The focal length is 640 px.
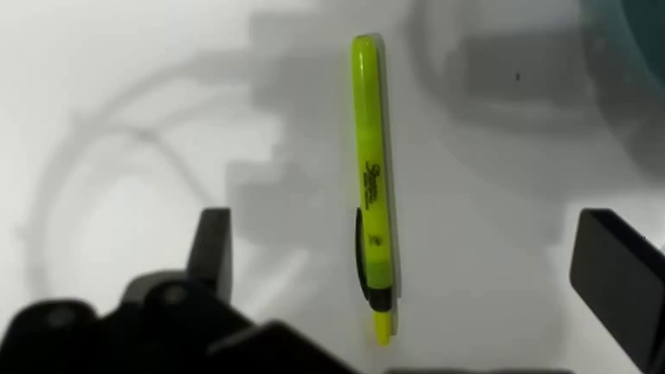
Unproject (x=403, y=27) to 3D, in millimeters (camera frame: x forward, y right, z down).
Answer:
(293, 32, -74)

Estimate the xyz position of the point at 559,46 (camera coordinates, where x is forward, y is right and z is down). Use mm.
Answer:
(303, 105, -66)

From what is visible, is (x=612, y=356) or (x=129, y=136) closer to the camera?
(x=129, y=136)

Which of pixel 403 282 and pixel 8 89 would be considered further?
pixel 403 282

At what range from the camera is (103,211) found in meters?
0.306

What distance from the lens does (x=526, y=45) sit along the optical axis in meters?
0.301

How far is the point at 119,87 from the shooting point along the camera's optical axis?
11.35 inches

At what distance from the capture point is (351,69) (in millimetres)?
289

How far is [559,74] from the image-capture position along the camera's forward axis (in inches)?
12.09

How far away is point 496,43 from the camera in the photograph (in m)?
0.300

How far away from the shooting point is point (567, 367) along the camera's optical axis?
358mm

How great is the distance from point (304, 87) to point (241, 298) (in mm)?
114

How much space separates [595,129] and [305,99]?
0.463 ft

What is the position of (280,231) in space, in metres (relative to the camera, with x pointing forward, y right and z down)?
(0.318, -0.027, 0.022)

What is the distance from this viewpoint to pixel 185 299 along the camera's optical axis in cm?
11.3

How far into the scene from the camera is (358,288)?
13.07 inches

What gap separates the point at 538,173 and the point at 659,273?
19.5 centimetres

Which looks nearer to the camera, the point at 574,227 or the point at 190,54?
the point at 190,54

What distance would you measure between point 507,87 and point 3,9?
235mm

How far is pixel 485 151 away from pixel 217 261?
213 mm

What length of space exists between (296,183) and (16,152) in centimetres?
13.5
